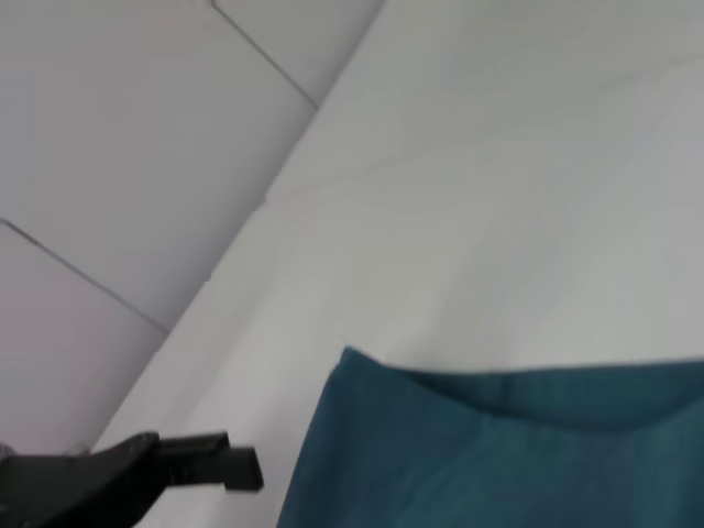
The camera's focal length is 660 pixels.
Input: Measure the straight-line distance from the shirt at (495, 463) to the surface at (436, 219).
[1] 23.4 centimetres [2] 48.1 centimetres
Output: 1
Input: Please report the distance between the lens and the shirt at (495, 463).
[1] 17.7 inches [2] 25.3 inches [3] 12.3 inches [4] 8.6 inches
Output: 3
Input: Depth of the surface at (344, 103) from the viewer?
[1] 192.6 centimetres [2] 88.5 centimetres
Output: 2
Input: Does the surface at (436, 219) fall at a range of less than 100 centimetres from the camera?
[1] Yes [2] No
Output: 1
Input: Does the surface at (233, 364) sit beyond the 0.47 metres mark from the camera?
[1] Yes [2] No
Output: 1
